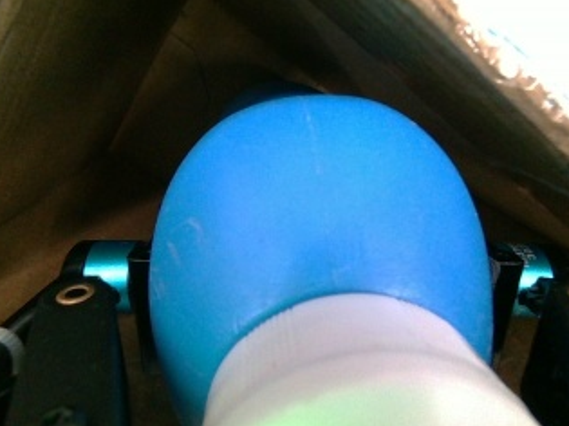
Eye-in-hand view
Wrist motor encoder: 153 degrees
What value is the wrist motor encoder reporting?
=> The wrist motor encoder reads 153 degrees.
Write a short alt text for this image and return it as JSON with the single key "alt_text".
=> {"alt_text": "Close-up of a rounded blue object with a white end between two black gripper parts, against a brown background"}
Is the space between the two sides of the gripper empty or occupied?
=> Occupied
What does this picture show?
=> A smooth, rounded blue object with a white end sits between black gripper parts with teal accents, with dark brown surfaces behind it.
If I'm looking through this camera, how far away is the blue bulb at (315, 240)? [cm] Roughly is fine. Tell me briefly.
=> Close to 7 centimetres.
